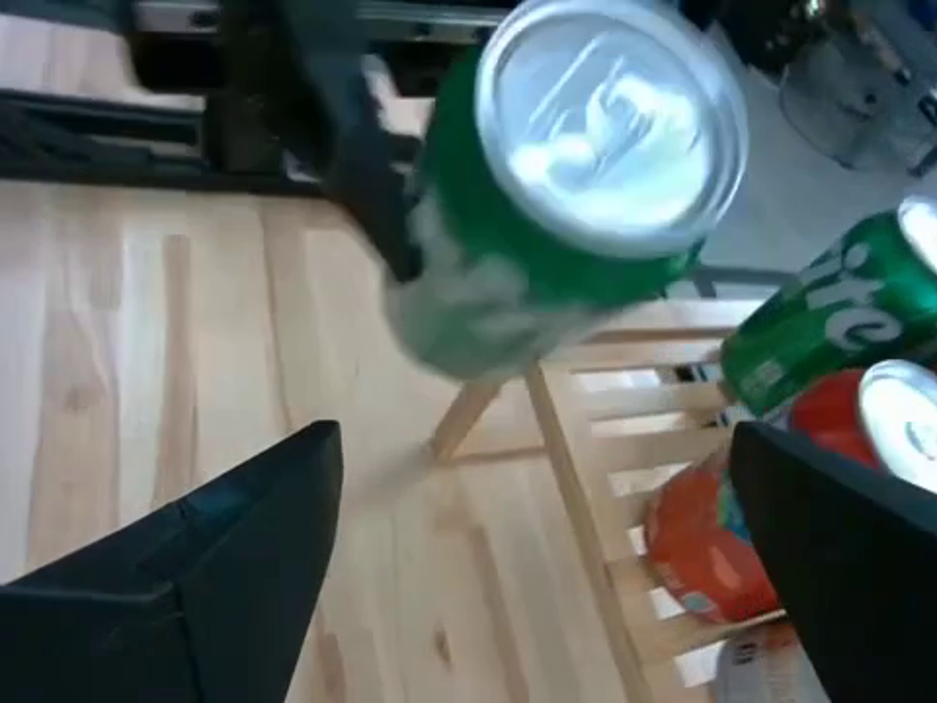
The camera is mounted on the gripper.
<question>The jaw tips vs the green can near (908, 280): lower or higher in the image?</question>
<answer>lower</answer>
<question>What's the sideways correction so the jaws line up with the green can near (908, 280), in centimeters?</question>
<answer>right 16.2 centimeters</answer>
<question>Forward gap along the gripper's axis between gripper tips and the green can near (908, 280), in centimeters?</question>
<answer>roughly 15.8 centimeters</answer>
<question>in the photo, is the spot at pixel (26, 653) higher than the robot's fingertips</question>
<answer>no</answer>
